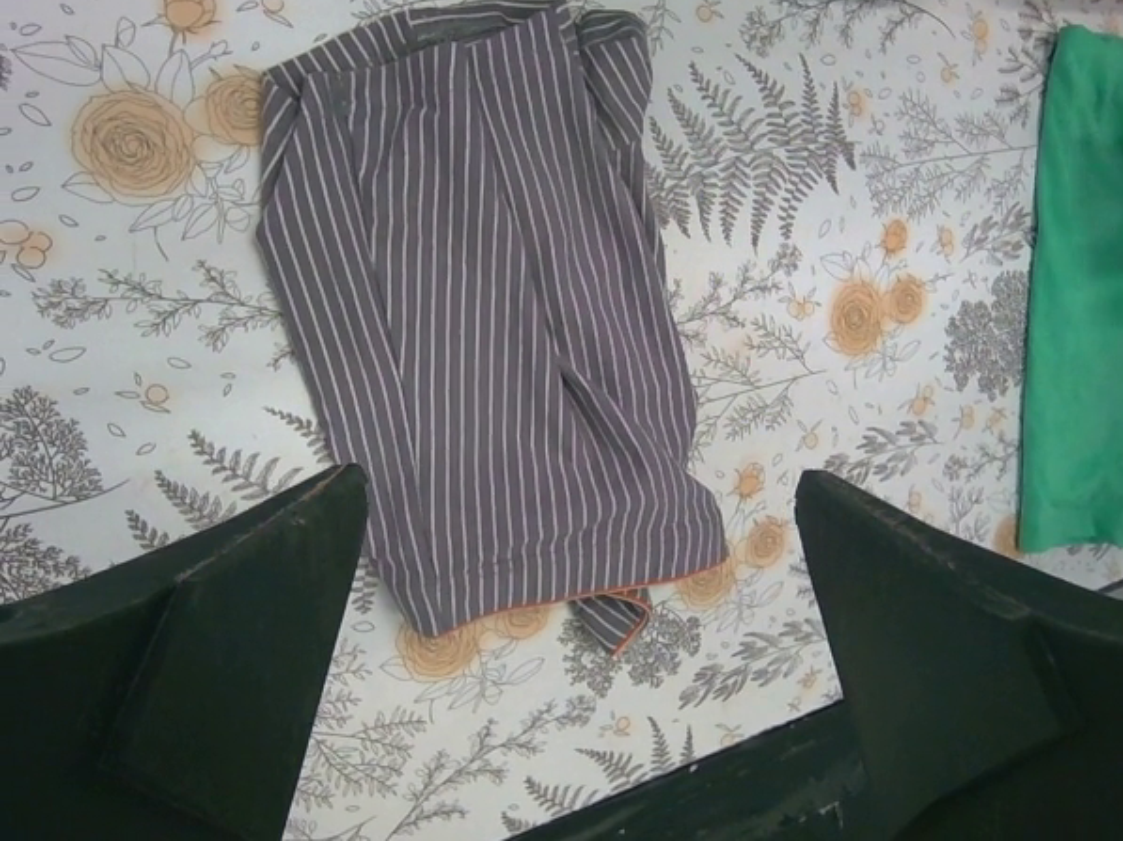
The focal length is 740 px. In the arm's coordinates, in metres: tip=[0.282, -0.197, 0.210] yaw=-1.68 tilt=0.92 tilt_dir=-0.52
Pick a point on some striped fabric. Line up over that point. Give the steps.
Striped fabric: at (461, 243)
Where the gripper would land: (385, 417)
Error right in the picture: about 0.031 m
Error up in the picture: about 0.073 m
Picture right, in the arm's axes = (cos(yaw), sin(yaw)) = (cos(-1.68), sin(-1.68)) = (-0.109, -0.994)
Picture up, in the arm's axes = (-sin(yaw), cos(yaw)) = (0.994, -0.109)
Move = error right * picture right + error up * picture up = 0.031 * (-0.109, -0.994) + 0.073 * (0.994, -0.109) = (0.069, -0.039) m
Goal = tip + move = (0.282, -0.197) + (0.069, -0.039) = (0.351, -0.236) m
Length of the move = sqrt(0.069^2 + (-0.039)^2) = 0.079 m
Lined up to begin with (within 0.02 m)? 0.079 >= 0.02, so no
